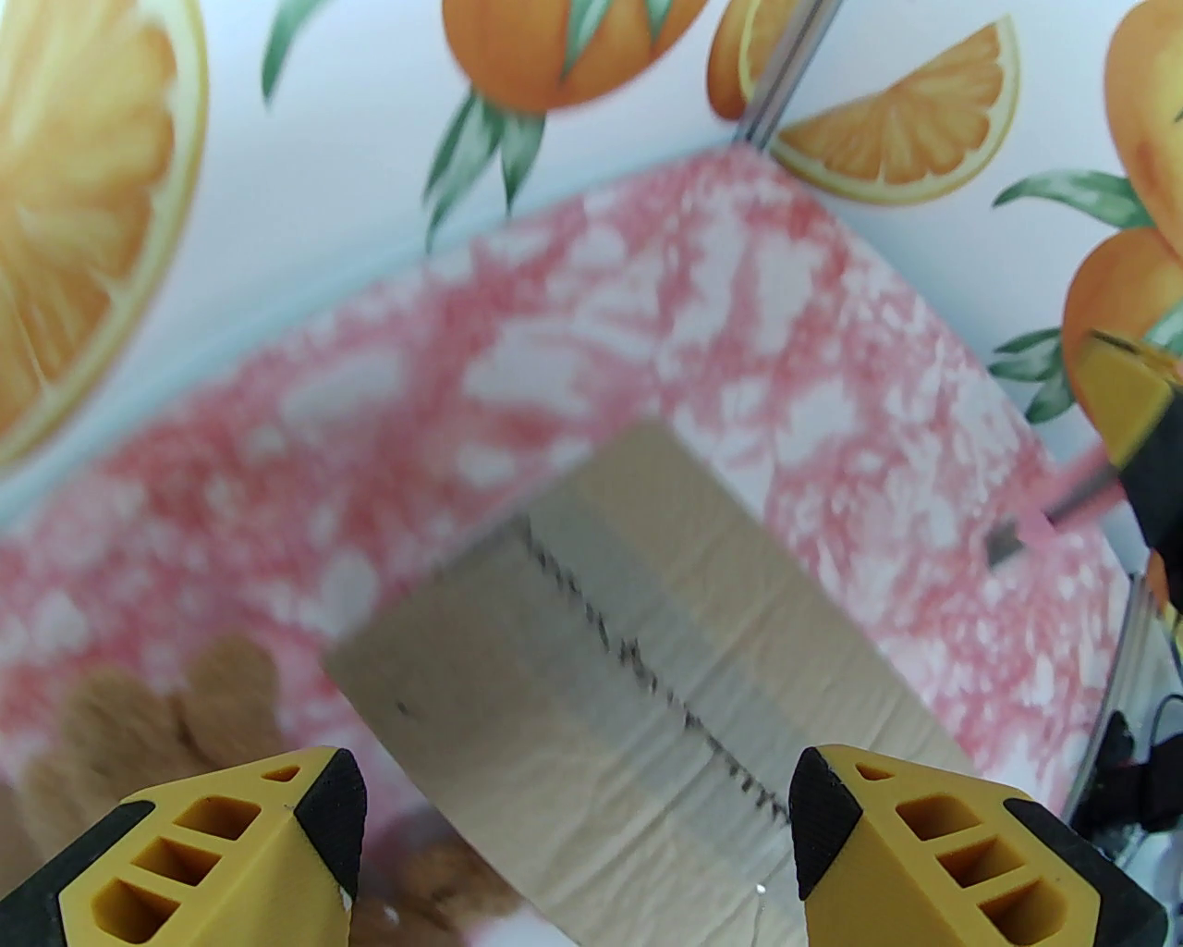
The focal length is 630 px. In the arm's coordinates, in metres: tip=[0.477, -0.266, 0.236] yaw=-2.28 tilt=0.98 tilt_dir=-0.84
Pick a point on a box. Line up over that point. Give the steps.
Box: at (639, 647)
Spot straight below the gripper: (500, 770)
Offset right in the picture ≈ 0.038 m
Offset up in the picture ≈ 0.034 m
Picture right, in the arm's axes = (cos(yaw), sin(yaw)) = (cos(-2.28), sin(-2.28)) = (-0.651, -0.759)
Picture up, in the arm's axes = (-sin(yaw), cos(yaw)) = (0.759, -0.651)
Move = offset right · picture right + offset up · picture up = 0.038 · (-0.651, -0.759) + 0.034 · (0.759, -0.651) = (0.001, -0.051) m
Goal = tip + move = (0.477, -0.266) + (0.001, -0.051) = (0.478, -0.317) m
Length of the move = √(0.001² + (-0.051)²) = 0.051 m
Lined up to begin with (within 0.02 m)? 0.051 ≥ 0.02, so no
